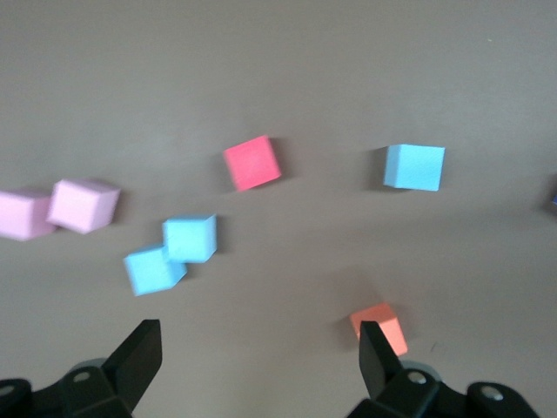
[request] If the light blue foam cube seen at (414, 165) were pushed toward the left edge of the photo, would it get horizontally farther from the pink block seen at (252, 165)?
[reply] no
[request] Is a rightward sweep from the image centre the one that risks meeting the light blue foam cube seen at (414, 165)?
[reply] yes
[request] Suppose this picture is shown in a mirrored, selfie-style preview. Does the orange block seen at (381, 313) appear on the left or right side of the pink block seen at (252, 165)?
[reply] left
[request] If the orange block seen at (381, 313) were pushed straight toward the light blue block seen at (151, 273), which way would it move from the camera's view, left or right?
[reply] left
